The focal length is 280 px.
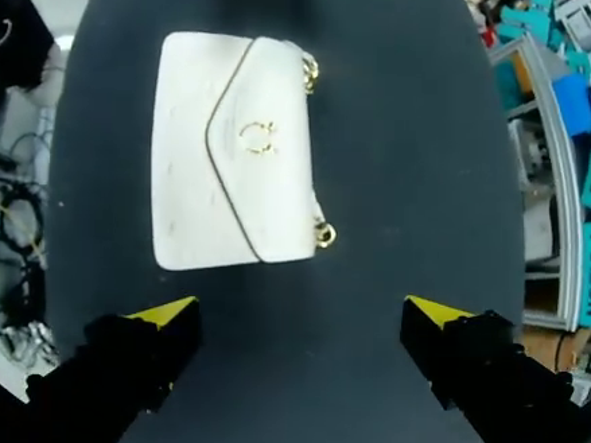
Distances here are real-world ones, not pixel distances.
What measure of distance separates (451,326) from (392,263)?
0.242m

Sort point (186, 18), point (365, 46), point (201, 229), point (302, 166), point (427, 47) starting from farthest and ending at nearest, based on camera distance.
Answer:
point (427, 47), point (365, 46), point (186, 18), point (302, 166), point (201, 229)

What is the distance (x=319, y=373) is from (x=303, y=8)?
1.448ft

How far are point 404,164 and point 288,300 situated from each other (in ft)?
0.676

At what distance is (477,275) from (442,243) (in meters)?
0.095

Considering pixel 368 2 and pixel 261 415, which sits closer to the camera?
pixel 261 415

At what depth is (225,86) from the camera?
209mm

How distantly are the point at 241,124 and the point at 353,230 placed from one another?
160mm

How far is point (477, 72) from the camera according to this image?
0.394 metres

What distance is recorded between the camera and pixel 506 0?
1.323 meters

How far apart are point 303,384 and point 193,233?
198 millimetres

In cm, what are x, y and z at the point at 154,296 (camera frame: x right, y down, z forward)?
(-13.1, 7.2, 23.7)

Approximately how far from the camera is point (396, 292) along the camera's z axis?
30.9 centimetres

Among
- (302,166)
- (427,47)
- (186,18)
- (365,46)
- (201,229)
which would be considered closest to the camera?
(201,229)

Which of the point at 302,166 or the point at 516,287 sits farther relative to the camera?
the point at 516,287

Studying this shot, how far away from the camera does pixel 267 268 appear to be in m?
0.269

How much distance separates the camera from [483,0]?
145.7 centimetres

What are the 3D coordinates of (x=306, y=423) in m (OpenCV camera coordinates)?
(0.011, 0.234, 0.269)

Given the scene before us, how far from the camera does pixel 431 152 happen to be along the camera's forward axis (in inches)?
13.29

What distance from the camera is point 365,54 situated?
0.318 metres

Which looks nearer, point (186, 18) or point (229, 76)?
point (229, 76)

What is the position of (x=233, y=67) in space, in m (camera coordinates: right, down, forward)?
(-0.053, -0.128, 0.212)

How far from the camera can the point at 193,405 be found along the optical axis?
0.238 meters
